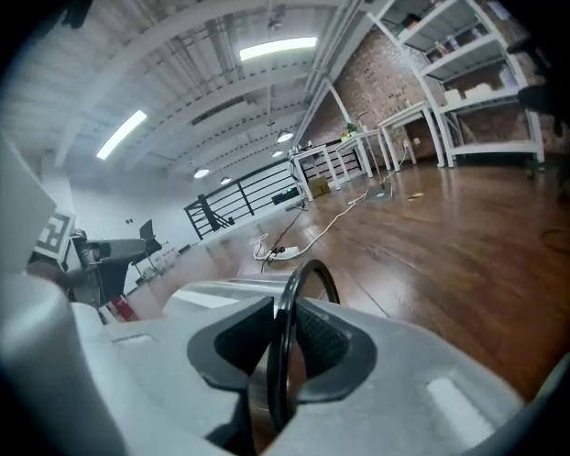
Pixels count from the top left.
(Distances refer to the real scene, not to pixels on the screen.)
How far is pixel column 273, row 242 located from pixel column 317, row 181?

190.5 centimetres.

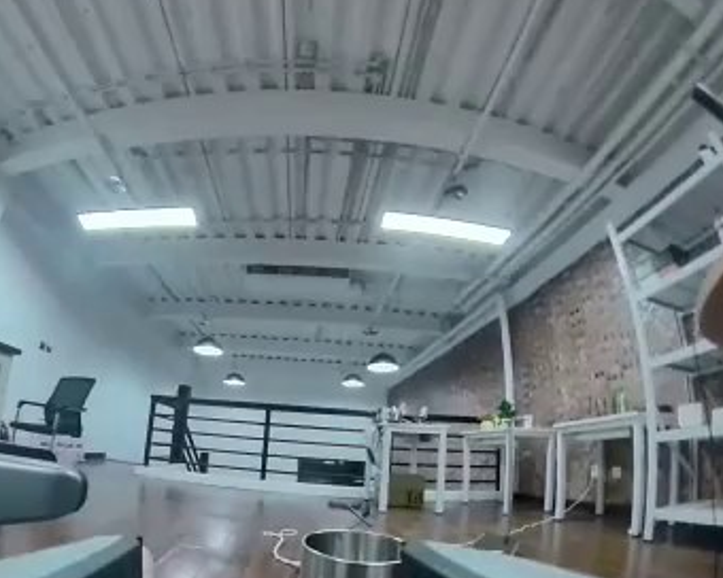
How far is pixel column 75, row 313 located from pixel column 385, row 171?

398.2 centimetres.

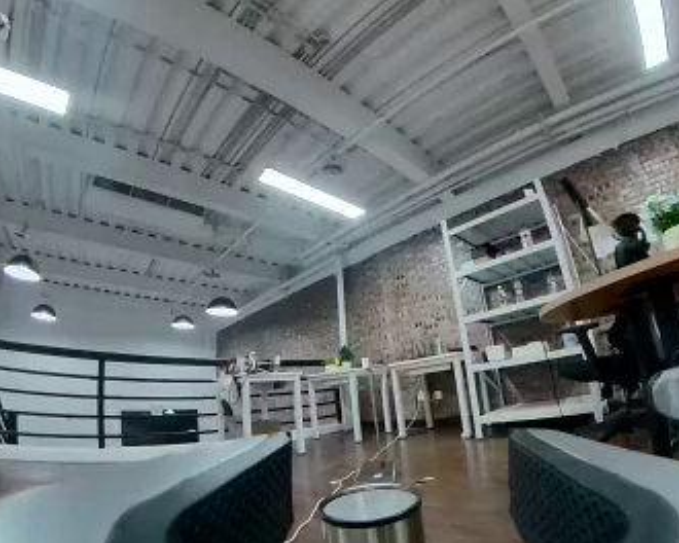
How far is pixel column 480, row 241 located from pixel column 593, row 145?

155.3 centimetres.

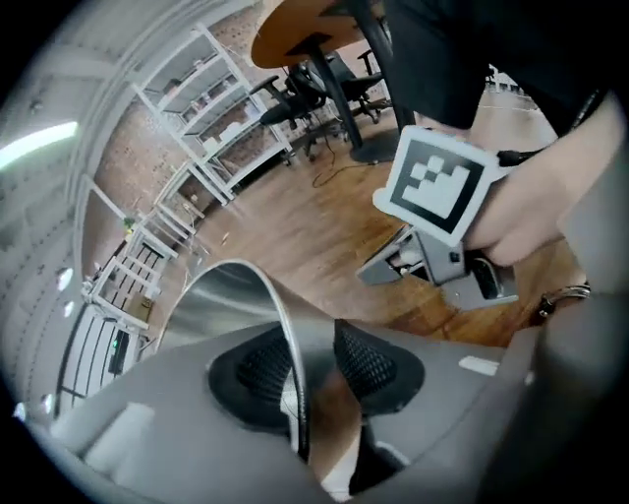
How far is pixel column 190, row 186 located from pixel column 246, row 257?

237.8 centimetres.

